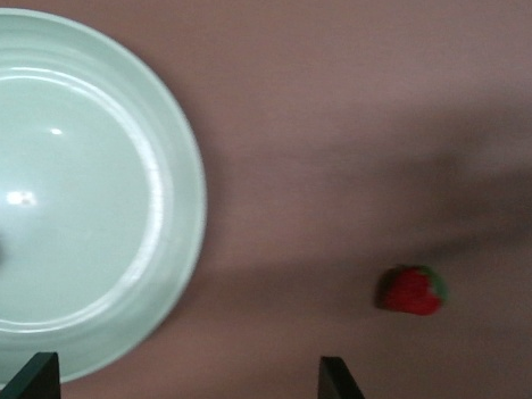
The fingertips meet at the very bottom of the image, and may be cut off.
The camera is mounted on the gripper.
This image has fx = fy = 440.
[request] Is the plate at 32,243 less than 7.3 cm from the gripper's fingertips? Answer yes or no.
[reply] No.
